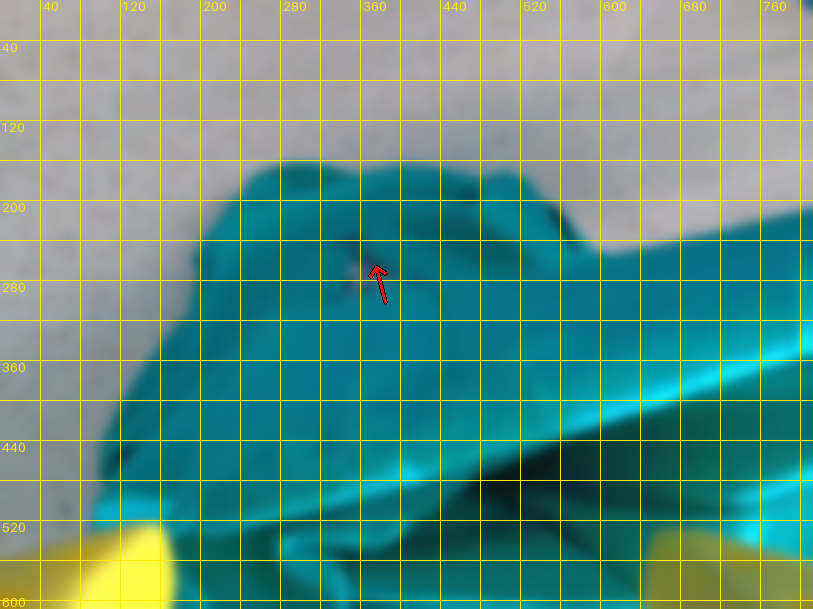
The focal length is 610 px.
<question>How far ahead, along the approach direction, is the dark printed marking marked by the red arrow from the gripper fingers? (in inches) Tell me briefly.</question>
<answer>Estimated 8.8 inches.</answer>
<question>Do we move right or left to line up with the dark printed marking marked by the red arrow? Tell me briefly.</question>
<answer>The answer is left.</answer>
